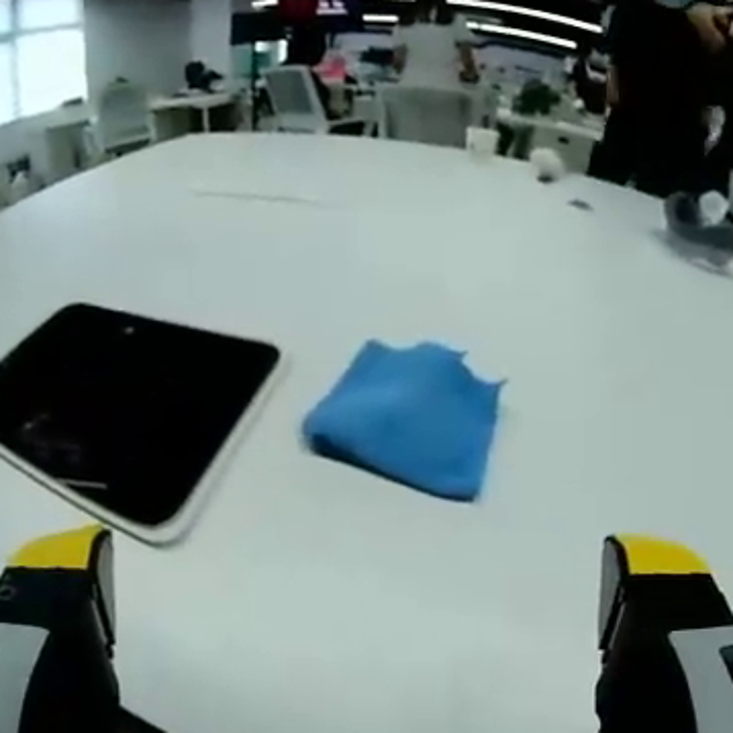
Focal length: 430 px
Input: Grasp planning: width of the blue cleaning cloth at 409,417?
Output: approx. 97 millimetres
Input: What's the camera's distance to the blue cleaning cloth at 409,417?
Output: approx. 230 millimetres
